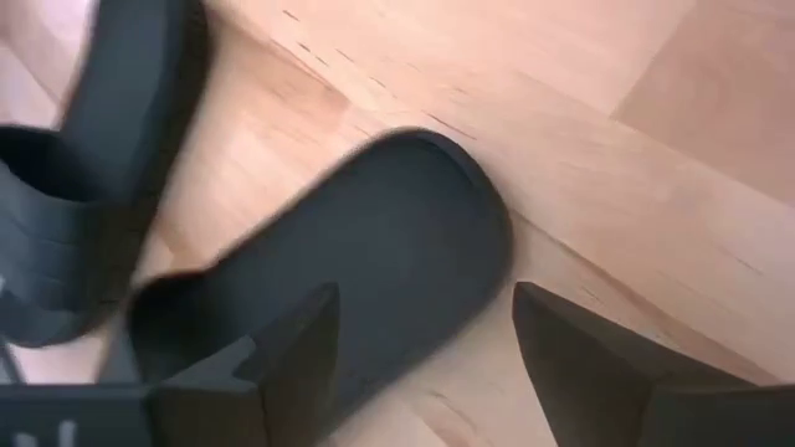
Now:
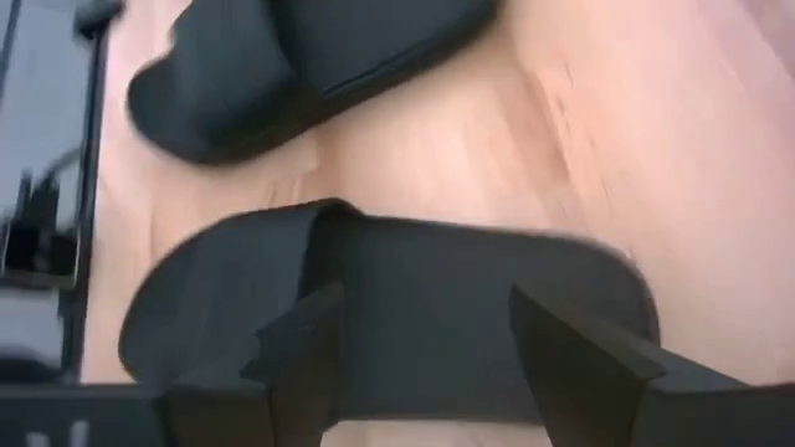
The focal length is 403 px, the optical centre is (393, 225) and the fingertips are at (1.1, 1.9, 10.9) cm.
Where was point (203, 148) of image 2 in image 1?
[74, 318]
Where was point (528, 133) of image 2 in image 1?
[296, 91]
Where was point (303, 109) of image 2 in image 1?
[121, 226]
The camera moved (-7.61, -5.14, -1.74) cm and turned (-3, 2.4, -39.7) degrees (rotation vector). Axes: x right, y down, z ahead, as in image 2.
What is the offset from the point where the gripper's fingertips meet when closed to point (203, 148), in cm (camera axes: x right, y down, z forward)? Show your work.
Same point in image 1: (74, 318)
Lens distortion: small
Corrected for the turn = (74, 318) rotated by (3, -2.4, 39.7) degrees = (67, 62)
Disparity in x = 67 - 203 = -136 px
Pixels from centre = 67 - 393 = -326 px
Depth = (focal length * move right - pixels from centre * move ahead) / disparity = (403 * (-7.61) - (-326) * (-1.74)) / (-136) = (-3066.83 - 567.24) / (-136) = -3634.07 / (-136) = 26.7 cm
Right of the camera ~ -12.8 cm
Down from the camera ~ -5.2 cm
From the fingertips = (right, down, depth) - fingertips = (-12.8, -5.2, 26.7) - (1.1, 1.9, 10.9) = (-13.9, -7.1, 15.8) cm
Would the fingertips close on that exact spot? no
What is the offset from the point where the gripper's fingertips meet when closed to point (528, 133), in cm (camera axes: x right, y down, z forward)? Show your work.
Same point in image 1: (296, 91)
Lens distortion: small
Corrected for the turn = (296, 91) rotated by (3, -2.4, 39.7) degrees = (396, 30)
Disparity in x = 396 - 528 = -132 px
Pixels from centre = 396 - 393 = 3 px
Depth = (focal length * move right - pixels from centre * move ahead) / disparity = (403 * (-7.61) - 3 * (-1.74)) / (-132) = (-3066.83 - (-5.22)) / (-132) = -3061.61 / (-132) = 23.2 cm
Right of the camera = (x - centre x) * depth / focal length = (528 - 393) * 23.2 / 403 = 7.8 cm
Down from the camera = (y - centre y) * depth / focal length = (133 - 225) * 23.2 / 403 = -5.3 cm
From the fingertips = (right, down, depth) - fingertips = (7.8, -5.3, 23.2) - (1.1, 1.9, 10.9) = (6.7, -7.2, 12.3) cm
Would the fingertips close on that exact spot? no
